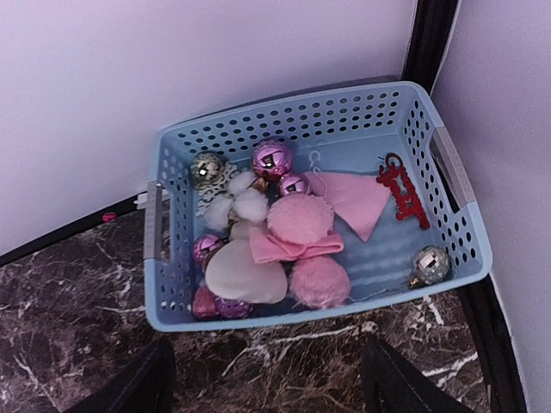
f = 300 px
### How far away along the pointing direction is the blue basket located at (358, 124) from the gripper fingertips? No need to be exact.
around 27 centimetres

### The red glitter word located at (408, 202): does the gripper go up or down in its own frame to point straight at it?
down

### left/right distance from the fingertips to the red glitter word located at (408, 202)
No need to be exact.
16 centimetres to the right

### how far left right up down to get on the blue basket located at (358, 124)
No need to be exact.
10 centimetres to the right and 3 centimetres up

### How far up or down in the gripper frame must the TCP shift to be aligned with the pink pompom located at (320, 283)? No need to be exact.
8 centimetres down

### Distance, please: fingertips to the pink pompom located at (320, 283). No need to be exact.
around 16 centimetres

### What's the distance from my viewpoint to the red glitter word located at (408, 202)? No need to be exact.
around 30 centimetres

